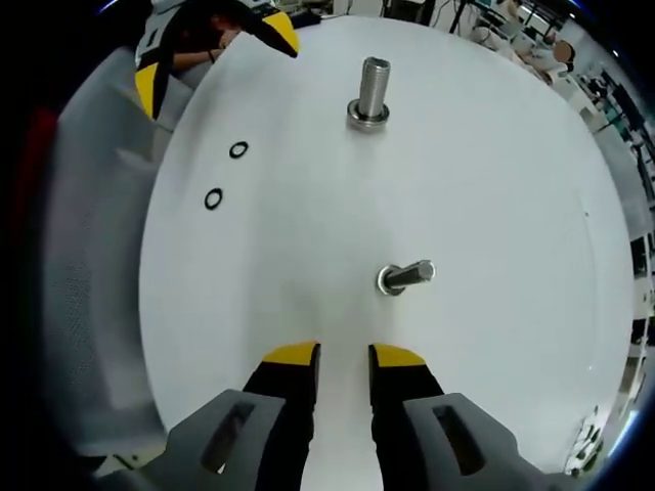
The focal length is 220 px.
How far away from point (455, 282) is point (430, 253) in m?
0.030

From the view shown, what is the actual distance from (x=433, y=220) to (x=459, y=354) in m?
0.104

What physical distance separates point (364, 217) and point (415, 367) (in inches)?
4.16

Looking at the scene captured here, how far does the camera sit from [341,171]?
6.26 inches

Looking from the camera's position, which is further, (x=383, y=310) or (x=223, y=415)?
(x=383, y=310)

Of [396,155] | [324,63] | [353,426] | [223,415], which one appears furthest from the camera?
[324,63]

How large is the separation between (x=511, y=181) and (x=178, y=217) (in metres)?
0.321

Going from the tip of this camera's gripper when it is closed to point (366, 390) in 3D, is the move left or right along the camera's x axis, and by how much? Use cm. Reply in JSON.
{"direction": "right", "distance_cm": 1.8}

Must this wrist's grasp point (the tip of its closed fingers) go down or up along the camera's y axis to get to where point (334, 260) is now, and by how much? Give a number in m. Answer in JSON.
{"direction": "up", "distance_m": 0.055}

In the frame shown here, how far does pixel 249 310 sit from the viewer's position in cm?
13.8

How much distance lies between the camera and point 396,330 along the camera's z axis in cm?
13.5

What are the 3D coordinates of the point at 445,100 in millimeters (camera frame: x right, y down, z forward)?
(128, -174, 182)

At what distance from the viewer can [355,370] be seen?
0.129 meters

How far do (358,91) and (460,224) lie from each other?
0.542ft

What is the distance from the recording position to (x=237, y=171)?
16.0 centimetres

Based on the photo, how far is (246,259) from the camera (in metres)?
0.145

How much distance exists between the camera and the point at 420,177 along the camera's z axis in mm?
158

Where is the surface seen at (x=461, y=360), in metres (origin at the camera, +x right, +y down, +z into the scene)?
(0.095, 0.083, 0.129)

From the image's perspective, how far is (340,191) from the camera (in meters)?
0.155

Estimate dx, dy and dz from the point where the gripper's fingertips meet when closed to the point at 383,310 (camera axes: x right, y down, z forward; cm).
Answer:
(2.8, -2.2, 1.2)

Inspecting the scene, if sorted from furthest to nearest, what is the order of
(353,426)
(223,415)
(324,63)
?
(324,63) > (353,426) > (223,415)

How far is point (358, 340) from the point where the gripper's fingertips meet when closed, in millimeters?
15

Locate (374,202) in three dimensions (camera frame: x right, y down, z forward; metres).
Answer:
(0.029, -0.035, 0.154)

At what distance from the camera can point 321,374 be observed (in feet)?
0.422

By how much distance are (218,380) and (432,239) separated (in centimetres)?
19.2

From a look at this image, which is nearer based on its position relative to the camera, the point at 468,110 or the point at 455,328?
the point at 455,328

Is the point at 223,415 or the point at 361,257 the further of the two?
the point at 361,257
